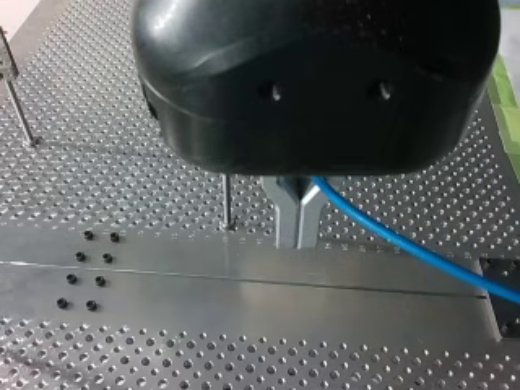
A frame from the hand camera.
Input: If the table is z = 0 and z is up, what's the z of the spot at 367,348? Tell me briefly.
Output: It's 0.0 centimetres up.
